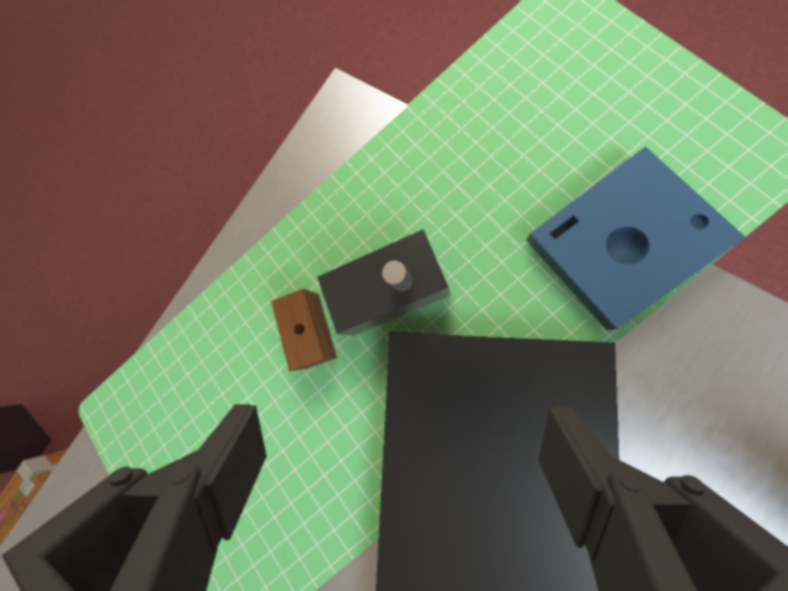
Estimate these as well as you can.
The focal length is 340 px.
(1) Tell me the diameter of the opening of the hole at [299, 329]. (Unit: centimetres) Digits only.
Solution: 1.0
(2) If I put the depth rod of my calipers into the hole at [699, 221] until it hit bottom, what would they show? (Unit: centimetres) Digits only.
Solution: 0.5
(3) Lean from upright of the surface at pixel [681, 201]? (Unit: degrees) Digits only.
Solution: 90
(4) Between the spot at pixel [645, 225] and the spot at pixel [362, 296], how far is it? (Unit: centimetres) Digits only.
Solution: 21.1
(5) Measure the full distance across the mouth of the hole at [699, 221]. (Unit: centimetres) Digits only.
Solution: 1.2
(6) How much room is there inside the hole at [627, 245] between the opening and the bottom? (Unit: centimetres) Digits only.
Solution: 1.2
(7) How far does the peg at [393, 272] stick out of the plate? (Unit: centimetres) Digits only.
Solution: 3.1
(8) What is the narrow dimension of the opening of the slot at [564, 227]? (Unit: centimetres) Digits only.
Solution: 0.7
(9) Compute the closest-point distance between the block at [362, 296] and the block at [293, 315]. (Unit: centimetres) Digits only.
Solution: 1.8
